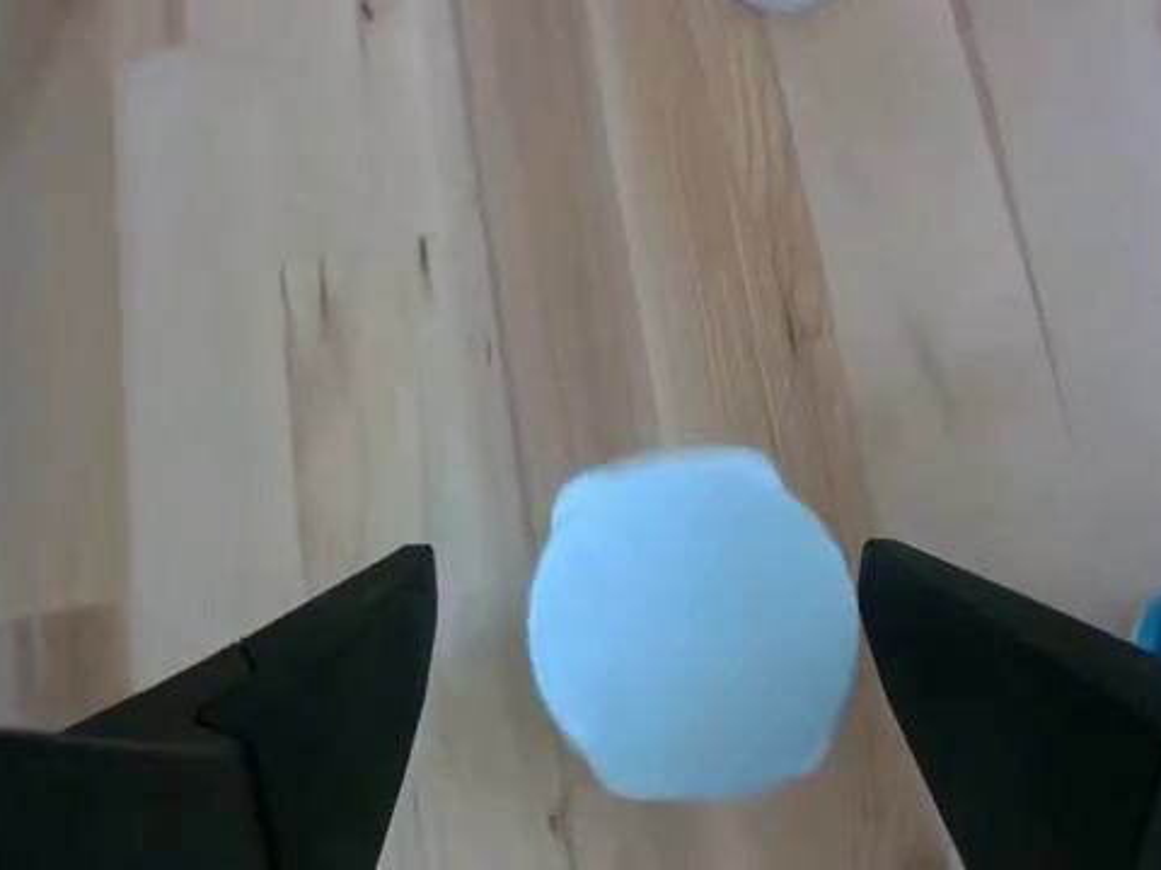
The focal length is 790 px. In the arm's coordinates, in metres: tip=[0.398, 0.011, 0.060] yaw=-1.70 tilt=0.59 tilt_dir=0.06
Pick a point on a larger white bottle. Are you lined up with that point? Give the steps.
Larger white bottle: pixel (695, 619)
Going straight down, the gripper lands at: (648, 579)
Gap right in the image ≈ 0.006 m
Gap up in the image ≈ -0.006 m
Image right, in the arm's axes = (cos(yaw), sin(yaw)) = (cos(-1.70), sin(-1.70)) = (-0.129, -0.992)
Image up, in the arm's axes = (-sin(yaw), cos(yaw)) = (0.992, -0.129)
Move = gap right * image right + gap up * image up = 0.006 * (-0.129, -0.992) + (-0.006) * (0.992, -0.129) = (-0.007, -0.005) m
Target = tip + move = (0.398, 0.011) + (-0.007, -0.005) = (0.391, 0.006) m
Distance to move = sqrt((-0.007)^2 + (-0.005)^2) = 0.009 m
Lined up (within 0.02 m)? 0.009 < 0.02, so yes
